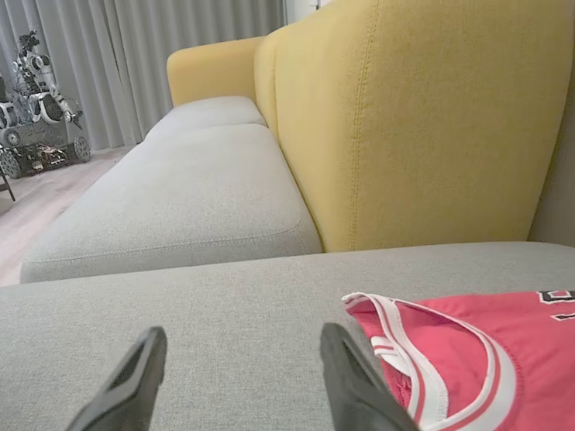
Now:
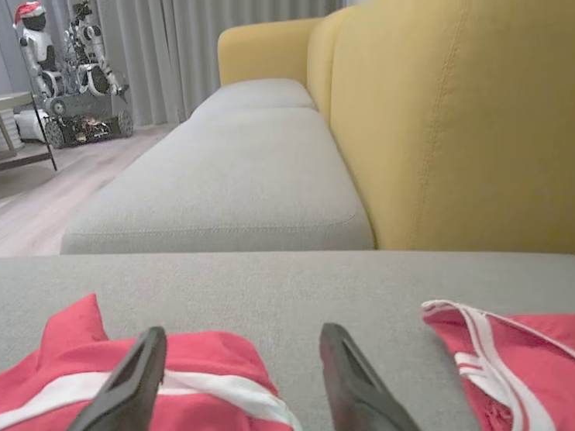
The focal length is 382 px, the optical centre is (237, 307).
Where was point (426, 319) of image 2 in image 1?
[349, 311]
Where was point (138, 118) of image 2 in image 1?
[94, 143]
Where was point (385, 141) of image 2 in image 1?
[320, 152]
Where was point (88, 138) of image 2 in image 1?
[45, 166]
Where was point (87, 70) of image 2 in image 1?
[38, 99]
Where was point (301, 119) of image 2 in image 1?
[250, 135]
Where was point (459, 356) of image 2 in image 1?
[374, 340]
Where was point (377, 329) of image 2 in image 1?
[310, 324]
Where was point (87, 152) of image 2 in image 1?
[45, 180]
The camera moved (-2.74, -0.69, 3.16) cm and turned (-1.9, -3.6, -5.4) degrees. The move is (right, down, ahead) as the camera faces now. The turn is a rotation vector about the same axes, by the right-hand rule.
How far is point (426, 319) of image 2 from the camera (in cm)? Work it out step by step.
Same point in image 1: (349, 311)
Lens distortion: small
Without the rotation = (349, 311) rotated by (1.9, 3.6, 5.4) degrees = (375, 310)
Shift in x = 375 - 426 = -51 px
Pixels from centre = 375 - 237 = 138 px
Depth = (focal length * move right - pixels from centre * move ahead) / shift = (382 * (-2.74) - 138 * 3.16) / (-51) = (-1046.68 - 436.08) / (-51) = -1482.76 / (-51) = 29.1 cm
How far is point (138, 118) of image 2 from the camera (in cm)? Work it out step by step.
Same point in image 1: (94, 143)
Lens distortion: small
Without the rotation = (94, 143) rotated by (1.9, 3.6, 5.4) degrees = (135, 120)
Shift in x = 135 - 138 = -3 px, too small to triangulate
Depth by eye ~ 364.9 cm
